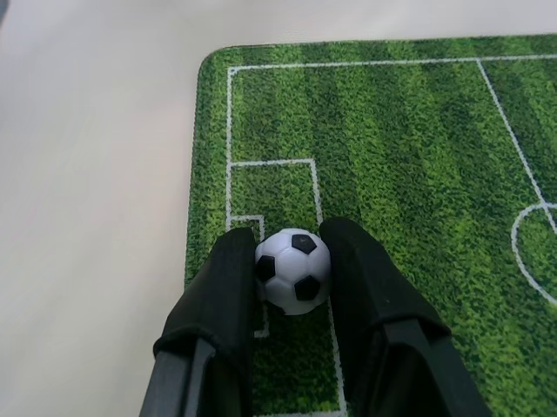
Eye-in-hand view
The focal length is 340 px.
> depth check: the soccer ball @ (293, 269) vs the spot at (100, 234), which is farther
The spot at (100, 234).
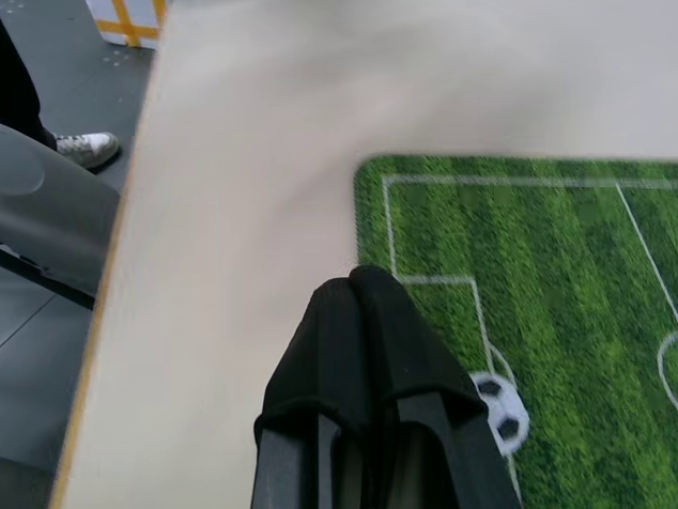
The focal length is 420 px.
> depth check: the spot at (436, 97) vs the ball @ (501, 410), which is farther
The spot at (436, 97).
